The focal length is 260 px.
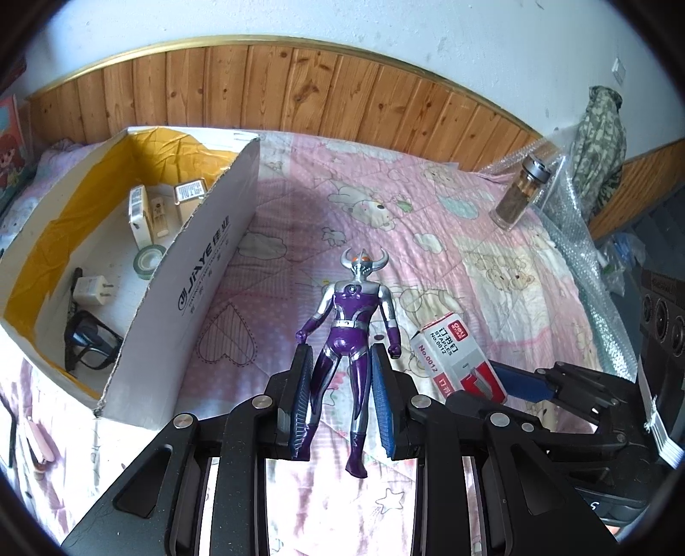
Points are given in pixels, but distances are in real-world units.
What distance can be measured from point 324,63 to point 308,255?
0.42 meters

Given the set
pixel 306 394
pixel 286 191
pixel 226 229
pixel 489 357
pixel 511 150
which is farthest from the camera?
pixel 511 150

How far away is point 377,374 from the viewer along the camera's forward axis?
99 millimetres

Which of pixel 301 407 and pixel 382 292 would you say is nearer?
pixel 301 407

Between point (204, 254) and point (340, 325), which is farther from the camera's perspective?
point (204, 254)

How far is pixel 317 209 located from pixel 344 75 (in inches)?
13.10

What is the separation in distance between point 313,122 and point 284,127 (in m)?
0.07

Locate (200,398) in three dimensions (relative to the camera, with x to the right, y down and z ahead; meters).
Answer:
(-0.127, 0.105, 0.201)

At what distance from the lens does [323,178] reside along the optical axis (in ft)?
1.40

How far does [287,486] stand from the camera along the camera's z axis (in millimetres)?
173

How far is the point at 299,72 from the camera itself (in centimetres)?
41.0

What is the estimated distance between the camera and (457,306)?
33.6 centimetres

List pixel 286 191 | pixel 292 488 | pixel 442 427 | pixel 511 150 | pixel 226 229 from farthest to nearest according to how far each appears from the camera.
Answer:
pixel 511 150, pixel 286 191, pixel 226 229, pixel 292 488, pixel 442 427

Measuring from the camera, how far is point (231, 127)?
1.598 feet

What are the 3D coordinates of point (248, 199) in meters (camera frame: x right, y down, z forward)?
(-0.107, -0.098, 0.289)

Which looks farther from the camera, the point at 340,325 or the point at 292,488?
the point at 292,488

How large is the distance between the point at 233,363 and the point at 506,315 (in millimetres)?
384

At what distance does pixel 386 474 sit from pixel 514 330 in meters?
0.29

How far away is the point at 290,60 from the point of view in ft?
1.27

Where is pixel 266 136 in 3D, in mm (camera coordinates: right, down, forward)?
(-153, -312, 484)

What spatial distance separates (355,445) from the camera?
103mm

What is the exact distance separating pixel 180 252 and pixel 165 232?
0.18m

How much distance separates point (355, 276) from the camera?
5.52 inches
